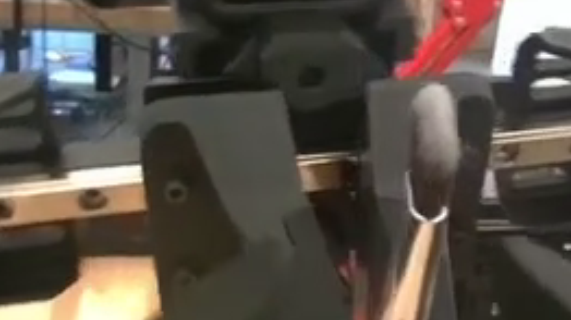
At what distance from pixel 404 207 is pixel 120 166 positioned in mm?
69

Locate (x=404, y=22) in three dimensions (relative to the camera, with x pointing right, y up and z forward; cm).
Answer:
(3.1, 3.5, 17.9)

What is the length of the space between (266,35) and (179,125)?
1.55 inches

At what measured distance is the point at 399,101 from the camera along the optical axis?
0.144m

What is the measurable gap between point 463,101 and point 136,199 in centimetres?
7.6

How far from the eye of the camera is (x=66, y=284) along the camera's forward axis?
181mm

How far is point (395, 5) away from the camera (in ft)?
0.574

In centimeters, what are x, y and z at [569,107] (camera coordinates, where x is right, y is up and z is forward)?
(7.6, 1.4, 18.3)

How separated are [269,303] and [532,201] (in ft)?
0.443

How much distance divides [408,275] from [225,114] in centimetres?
4.9

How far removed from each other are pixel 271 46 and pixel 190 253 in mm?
51

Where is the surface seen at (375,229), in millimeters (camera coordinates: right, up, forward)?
(18, -14, 142)

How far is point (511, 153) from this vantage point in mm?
177

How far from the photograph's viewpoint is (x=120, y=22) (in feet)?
5.711

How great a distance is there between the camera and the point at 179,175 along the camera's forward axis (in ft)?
0.477

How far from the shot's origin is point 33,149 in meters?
0.163

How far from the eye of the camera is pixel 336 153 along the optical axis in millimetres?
170

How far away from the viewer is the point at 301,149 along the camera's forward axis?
170mm
